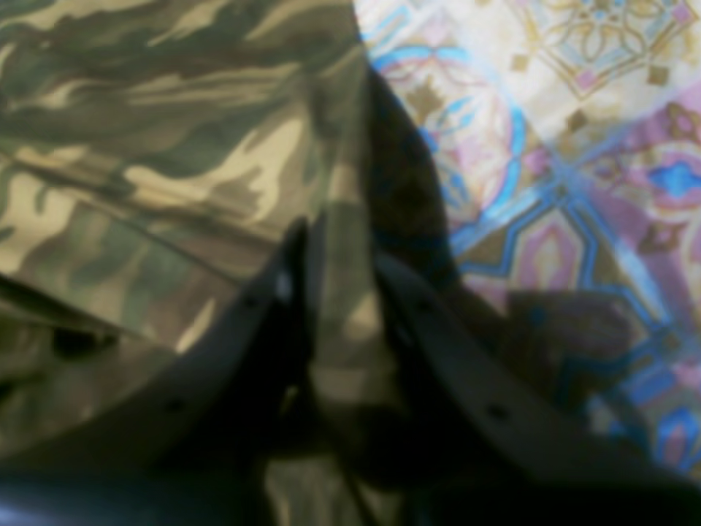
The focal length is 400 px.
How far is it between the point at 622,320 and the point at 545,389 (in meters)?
0.044

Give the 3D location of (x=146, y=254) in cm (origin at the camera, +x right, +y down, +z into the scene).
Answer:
(-8.3, -0.3, 15.9)

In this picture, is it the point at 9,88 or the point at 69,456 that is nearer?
the point at 69,456

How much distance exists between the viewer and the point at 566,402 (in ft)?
0.580

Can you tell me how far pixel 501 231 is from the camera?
0.585 ft

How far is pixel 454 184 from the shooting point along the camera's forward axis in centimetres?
18.0

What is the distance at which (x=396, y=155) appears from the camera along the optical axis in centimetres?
18.3

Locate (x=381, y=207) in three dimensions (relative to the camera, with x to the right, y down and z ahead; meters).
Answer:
(0.014, -0.025, 0.184)

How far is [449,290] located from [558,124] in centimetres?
8.5

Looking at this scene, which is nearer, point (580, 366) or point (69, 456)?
point (69, 456)

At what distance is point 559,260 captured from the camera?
176 millimetres

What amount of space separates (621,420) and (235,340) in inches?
7.01

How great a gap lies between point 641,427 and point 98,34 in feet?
0.959

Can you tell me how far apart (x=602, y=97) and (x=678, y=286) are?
0.279 feet

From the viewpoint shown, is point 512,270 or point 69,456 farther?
point 512,270

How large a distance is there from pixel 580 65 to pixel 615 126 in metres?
0.030

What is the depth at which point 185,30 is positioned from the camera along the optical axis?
0.171 m

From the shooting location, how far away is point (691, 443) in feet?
0.563

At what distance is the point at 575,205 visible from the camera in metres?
0.175

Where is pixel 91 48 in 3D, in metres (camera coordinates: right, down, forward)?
(-0.116, -0.096, 0.173)

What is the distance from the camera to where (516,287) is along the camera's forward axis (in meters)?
0.178
